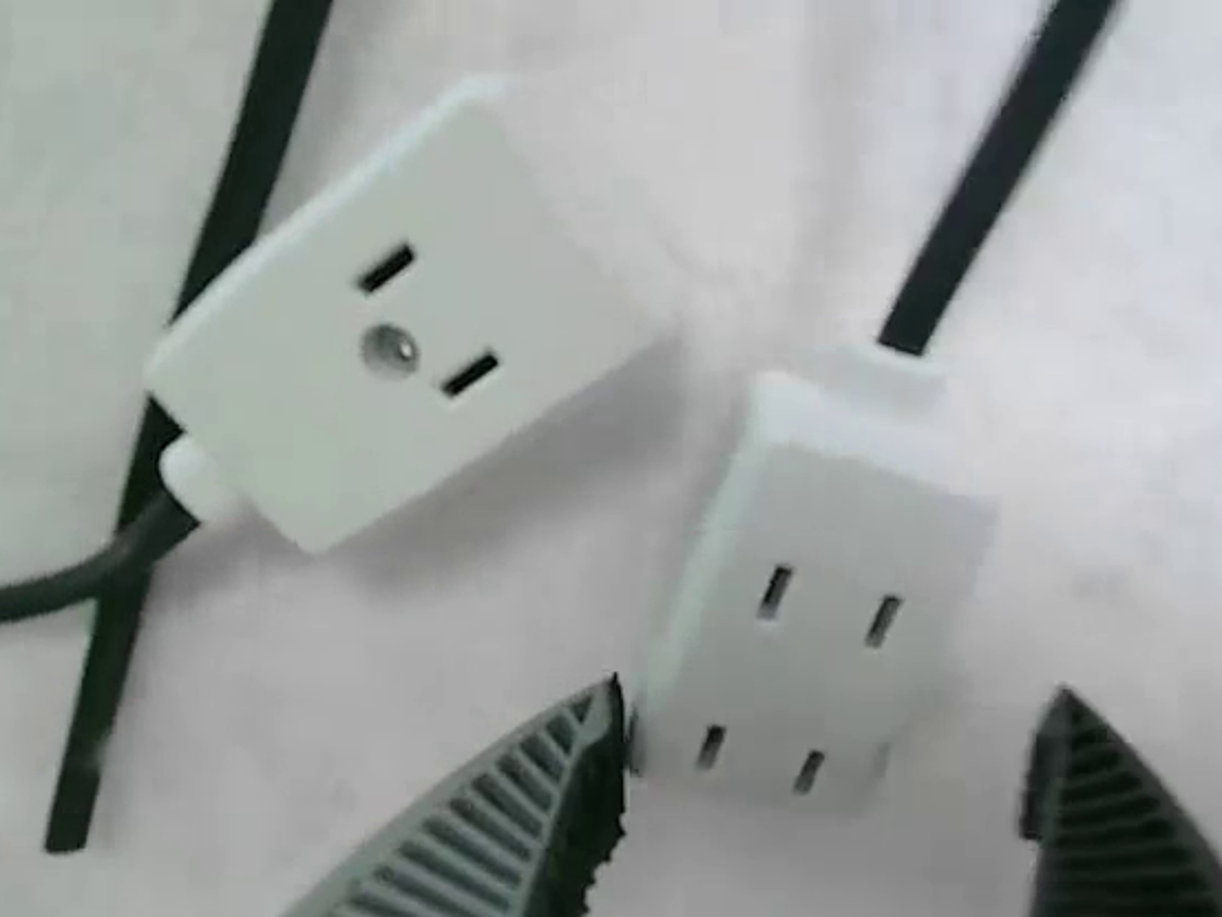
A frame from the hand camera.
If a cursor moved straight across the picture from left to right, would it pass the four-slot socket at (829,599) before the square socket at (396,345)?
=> No
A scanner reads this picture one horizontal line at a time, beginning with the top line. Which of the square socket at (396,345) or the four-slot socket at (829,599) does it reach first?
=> The square socket
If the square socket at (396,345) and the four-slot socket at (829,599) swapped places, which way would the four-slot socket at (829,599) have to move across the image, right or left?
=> Left
